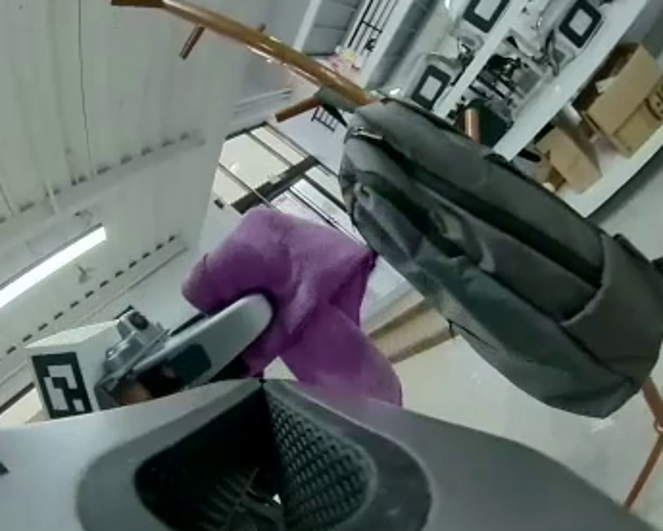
**What is the depth value of pixel (379, 333), in centimeters? Reply in plain English.**
About 277 centimeters.

**depth check: pixel (33, 56) vs pixel (266, 141), which is farther
Reply in plain English.**
Pixel (266, 141), I'd say.

**Need to know the nearer one: pixel (452, 24) or pixel (225, 106). Reply in plain English.**
Pretty sure it's pixel (452, 24).

**Of pixel (293, 141) and pixel (229, 191), is the latter farther from the camera?**
No.

